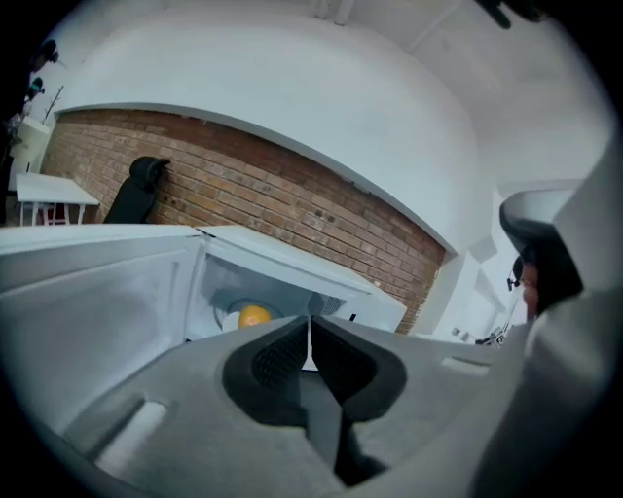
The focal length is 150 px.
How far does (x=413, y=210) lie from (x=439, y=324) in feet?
3.010

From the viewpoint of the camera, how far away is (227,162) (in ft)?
2.053

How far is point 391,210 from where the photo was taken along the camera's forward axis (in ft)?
2.765

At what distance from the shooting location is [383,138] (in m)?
0.626

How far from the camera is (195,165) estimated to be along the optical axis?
1.935 ft

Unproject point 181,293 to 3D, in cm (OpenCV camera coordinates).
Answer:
(-20.6, 7.6, 18.4)

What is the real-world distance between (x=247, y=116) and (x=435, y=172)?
3.672 feet

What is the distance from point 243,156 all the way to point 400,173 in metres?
0.824

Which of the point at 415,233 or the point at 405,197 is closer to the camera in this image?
the point at 405,197

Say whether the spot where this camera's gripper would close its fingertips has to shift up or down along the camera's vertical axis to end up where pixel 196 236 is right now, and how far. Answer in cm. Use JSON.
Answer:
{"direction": "up", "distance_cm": 6.6}

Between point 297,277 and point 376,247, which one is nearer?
point 297,277

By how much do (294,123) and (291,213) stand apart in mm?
427

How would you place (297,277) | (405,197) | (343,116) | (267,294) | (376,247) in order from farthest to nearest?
(376,247) → (405,197) → (343,116) → (267,294) → (297,277)

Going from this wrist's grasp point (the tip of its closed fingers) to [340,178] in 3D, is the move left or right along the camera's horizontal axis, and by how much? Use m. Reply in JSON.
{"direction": "right", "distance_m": 0.152}

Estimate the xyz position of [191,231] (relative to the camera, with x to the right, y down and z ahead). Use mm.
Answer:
(-173, -21, 179)

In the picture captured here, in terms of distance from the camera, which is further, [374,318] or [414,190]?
[414,190]

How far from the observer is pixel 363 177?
638 millimetres

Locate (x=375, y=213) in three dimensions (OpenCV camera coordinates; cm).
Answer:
(38.3, -19.2, 82.0)

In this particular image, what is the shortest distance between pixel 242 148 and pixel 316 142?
14.96 inches

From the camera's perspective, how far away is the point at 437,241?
964 mm

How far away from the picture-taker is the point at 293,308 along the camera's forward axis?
1.645 ft

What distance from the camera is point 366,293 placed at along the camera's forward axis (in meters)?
0.298

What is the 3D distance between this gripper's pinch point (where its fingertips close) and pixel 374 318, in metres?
0.245

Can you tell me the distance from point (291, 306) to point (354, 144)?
2.506 feet

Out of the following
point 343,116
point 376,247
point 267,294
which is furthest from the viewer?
point 376,247

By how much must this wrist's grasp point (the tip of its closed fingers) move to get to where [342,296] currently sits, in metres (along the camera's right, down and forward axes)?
(0.056, 0.050, 0.177)

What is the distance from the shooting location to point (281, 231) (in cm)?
72.9
